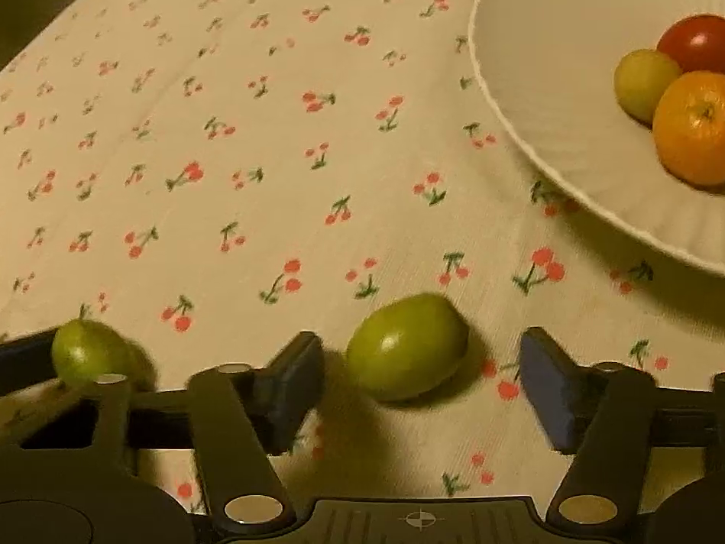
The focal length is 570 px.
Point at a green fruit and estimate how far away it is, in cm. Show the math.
Pixel: (406, 348)
Edge pixels: (352, 385), (462, 315)
Size in pixels = √((462 - 352)² + (385 - 315)²) = 130 px
Real size ≈ 3.5 cm
Depth = focal length · real size / size in pixels = 570 · 3.5 / 130 = 15.3 cm
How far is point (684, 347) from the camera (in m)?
0.154
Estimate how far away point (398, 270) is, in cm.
18.3
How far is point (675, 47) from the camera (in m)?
0.198
